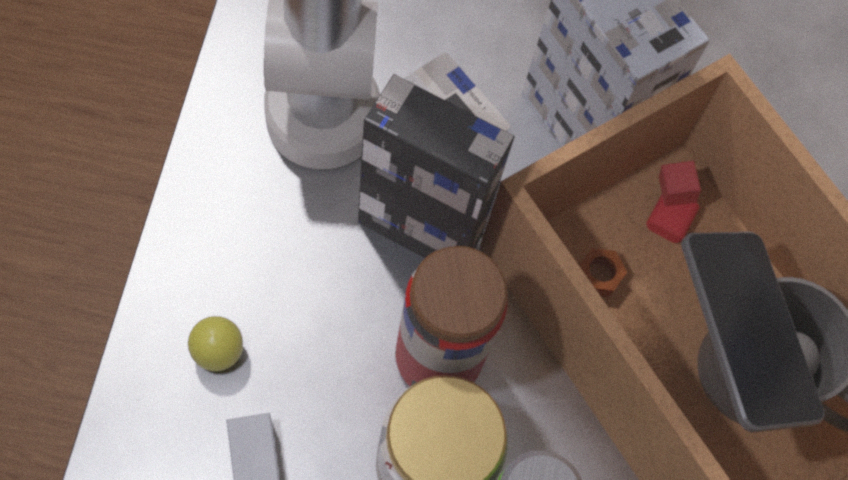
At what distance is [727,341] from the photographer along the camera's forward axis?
0.765m

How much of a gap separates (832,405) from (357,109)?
422 mm

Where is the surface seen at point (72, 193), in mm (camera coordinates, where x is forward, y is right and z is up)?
(1864, -564, 75)

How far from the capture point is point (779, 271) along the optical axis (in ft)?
2.968

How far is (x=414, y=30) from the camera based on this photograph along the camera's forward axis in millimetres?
965

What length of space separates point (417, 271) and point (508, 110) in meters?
0.261

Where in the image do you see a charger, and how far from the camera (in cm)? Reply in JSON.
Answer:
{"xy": [672, 220], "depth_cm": 89.3}

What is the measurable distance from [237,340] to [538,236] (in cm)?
22.6

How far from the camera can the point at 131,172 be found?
1.885 m

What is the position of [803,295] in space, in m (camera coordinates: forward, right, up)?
(0.833, 0.272, -0.040)

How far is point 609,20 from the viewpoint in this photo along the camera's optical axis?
0.785m

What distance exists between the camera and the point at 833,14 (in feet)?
3.287

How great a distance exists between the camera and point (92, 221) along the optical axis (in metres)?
1.849

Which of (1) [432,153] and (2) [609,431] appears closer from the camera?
(1) [432,153]

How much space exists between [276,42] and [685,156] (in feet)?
1.151

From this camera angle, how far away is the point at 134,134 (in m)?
1.910

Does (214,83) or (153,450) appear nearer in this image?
(153,450)

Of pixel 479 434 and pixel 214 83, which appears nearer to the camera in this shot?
pixel 479 434
